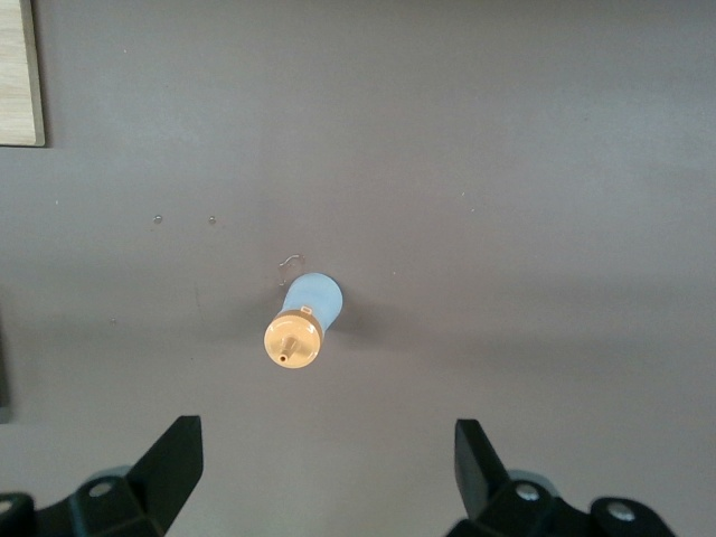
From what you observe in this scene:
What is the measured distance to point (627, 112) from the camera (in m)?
0.51

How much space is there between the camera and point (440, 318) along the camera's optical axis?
56.1 centimetres

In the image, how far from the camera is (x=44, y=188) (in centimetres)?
54.3

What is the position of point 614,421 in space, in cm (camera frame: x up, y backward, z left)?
(-20.4, -58.1, -34.4)

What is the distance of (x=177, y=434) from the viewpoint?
0.434ft

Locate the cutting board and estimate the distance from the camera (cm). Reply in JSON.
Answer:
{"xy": [21, 73], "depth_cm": 50.1}

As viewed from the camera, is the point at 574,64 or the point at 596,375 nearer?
the point at 574,64

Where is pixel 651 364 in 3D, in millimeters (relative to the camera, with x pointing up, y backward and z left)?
(-123, -564, -382)

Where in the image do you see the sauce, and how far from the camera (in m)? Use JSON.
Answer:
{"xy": [303, 319], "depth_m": 0.402}

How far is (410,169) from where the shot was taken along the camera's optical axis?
20.70 inches

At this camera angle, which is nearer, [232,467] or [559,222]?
[559,222]

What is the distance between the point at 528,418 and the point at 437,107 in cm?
42.3

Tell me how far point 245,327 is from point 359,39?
381 mm

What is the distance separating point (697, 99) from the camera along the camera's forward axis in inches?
19.71

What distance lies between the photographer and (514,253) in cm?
54.2

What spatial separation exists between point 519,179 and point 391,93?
18.6cm

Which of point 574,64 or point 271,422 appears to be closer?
point 574,64

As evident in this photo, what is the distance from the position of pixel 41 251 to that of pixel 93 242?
7.1 centimetres

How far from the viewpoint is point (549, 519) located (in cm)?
9.6
